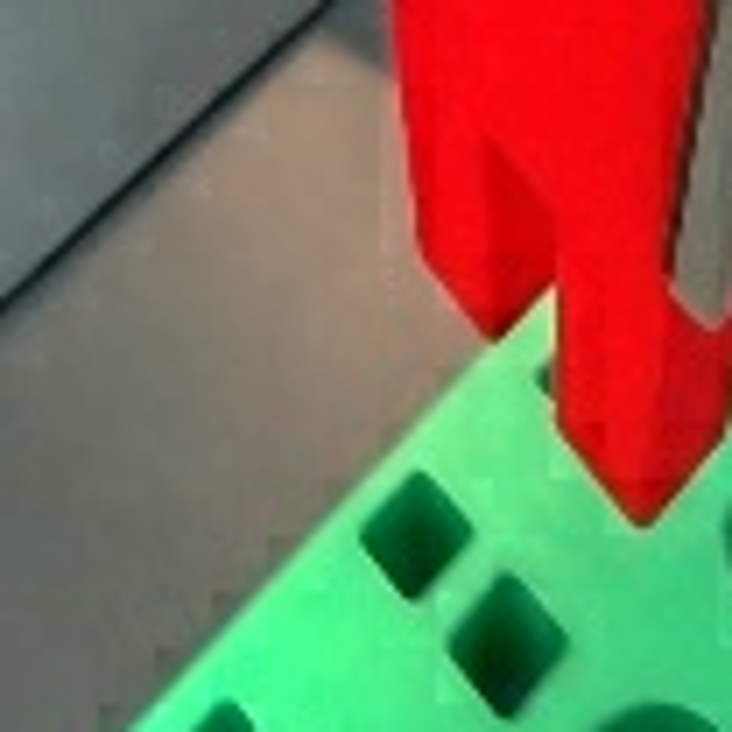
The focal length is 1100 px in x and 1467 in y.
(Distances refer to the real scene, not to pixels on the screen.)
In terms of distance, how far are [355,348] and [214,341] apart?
0.057 meters

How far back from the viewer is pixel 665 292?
14.5 cm

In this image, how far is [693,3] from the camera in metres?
0.111

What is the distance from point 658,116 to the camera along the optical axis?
0.125 m

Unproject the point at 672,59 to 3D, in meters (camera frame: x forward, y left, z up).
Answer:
(0.118, -0.034, 0.026)

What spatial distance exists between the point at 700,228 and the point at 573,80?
0.072ft

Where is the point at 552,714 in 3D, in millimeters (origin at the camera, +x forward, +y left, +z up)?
(307, -52, -72)

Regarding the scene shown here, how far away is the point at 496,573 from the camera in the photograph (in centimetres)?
32.9

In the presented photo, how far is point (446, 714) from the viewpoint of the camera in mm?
312

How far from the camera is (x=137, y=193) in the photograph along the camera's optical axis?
0.488 m

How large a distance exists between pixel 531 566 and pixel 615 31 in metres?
0.218

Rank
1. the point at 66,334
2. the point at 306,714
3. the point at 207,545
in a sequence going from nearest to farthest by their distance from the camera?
the point at 306,714 → the point at 207,545 → the point at 66,334

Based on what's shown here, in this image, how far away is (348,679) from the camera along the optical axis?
0.321 metres

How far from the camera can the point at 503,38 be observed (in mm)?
147

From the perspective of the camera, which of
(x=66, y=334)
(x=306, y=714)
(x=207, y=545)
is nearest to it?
(x=306, y=714)

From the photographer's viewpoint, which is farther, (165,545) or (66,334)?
(66,334)

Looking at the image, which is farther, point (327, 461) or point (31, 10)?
point (31, 10)

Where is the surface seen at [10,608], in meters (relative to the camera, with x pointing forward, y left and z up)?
(0.403, 0.123, -0.063)

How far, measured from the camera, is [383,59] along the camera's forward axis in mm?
510

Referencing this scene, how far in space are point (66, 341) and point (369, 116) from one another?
14.8 cm

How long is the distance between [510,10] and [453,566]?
8.11 inches

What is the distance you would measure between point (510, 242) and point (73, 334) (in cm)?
30.4
